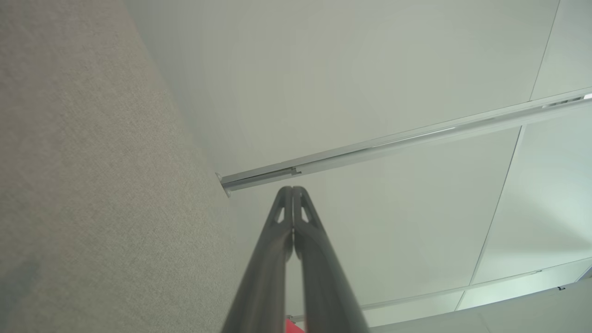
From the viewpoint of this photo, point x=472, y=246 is 750 mm away.
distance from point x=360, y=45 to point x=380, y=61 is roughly 54 mm
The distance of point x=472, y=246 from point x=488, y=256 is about 92 mm.
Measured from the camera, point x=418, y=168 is 601 mm away.
